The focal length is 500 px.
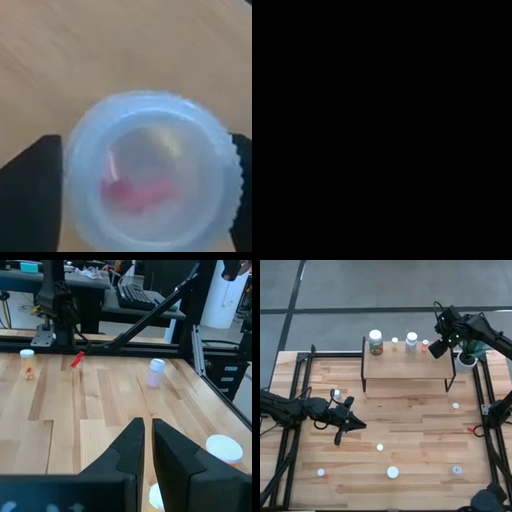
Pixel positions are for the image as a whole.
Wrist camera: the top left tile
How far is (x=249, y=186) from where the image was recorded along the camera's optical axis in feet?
0.308

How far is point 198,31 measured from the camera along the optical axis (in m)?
0.154

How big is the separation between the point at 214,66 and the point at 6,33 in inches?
2.54

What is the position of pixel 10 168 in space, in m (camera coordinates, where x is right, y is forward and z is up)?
(-0.020, 0.088, -0.007)

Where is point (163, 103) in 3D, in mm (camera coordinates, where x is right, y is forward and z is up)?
(7, 93, 4)

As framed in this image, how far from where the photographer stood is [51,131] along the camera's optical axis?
0.496ft

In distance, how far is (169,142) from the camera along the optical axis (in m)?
0.095

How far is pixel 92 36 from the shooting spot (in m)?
0.151

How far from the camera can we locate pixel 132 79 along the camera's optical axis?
0.501ft

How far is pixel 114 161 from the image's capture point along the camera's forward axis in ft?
0.312

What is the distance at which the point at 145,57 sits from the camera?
153 millimetres

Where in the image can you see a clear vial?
(152, 180)

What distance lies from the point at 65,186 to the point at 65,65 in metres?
0.061

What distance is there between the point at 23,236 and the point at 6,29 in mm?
92
